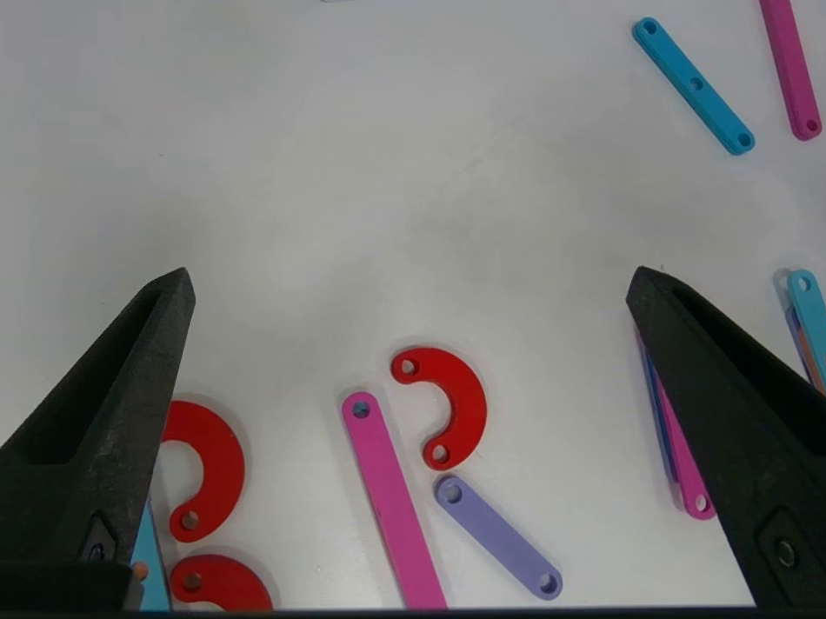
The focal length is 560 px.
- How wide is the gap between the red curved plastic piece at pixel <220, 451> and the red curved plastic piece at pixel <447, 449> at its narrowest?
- roughly 0.089 m
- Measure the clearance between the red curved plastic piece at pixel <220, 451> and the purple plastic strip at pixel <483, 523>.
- roughly 0.102 m
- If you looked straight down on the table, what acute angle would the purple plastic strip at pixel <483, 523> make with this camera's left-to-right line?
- roughly 41°
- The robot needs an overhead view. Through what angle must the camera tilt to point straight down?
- roughly 18°
